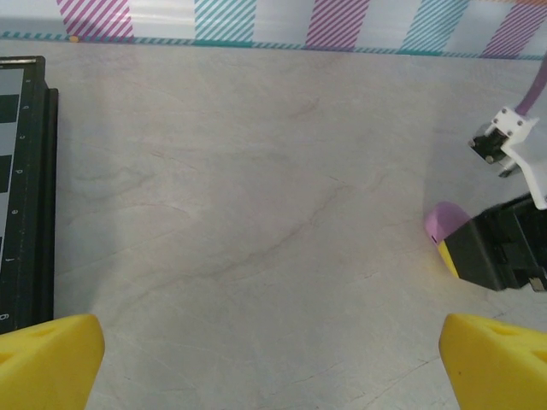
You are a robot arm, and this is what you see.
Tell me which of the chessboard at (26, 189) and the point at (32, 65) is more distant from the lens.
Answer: The point at (32, 65).
